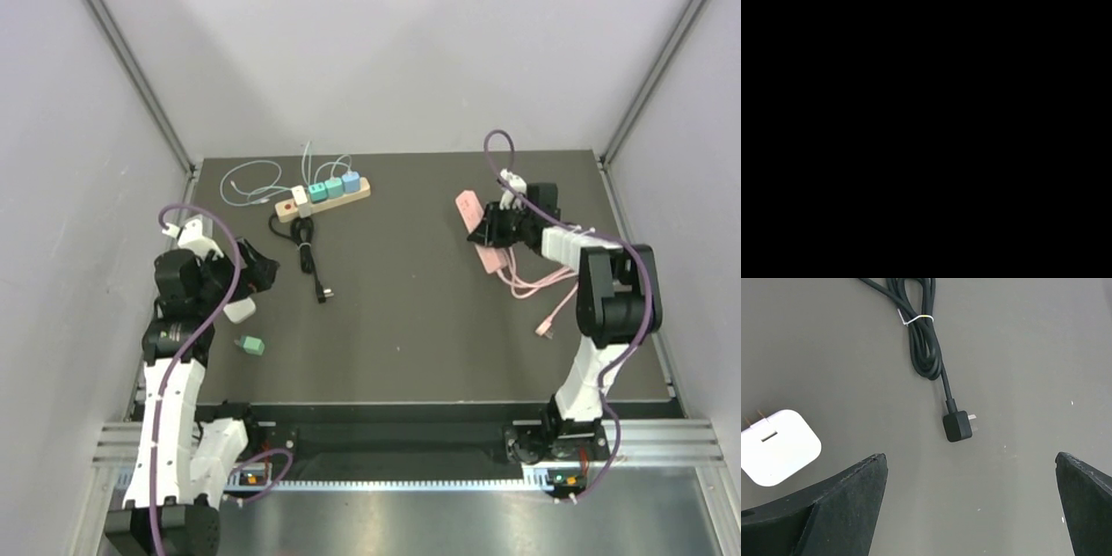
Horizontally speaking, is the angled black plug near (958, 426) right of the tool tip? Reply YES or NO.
NO
